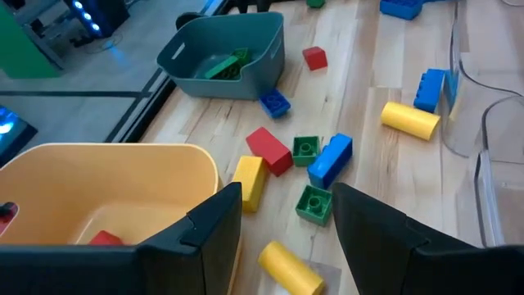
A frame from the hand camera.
From the end effector fingertips to the red brick at (266, 147) it is 23.2 centimeters.
The straight-line distance between the gripper tips and the blue brick at (324, 169) is 19.6 centimeters.
Along the gripper's pointing direction, the yellow cylinder block at (413, 121) lies ahead of the fingertips by 20.9 centimeters.
Relative to my fingers, the small yellow block at (251, 168) is on my left.
To grasp the yellow cylinder block at (413, 121), the jaws have to slide right.
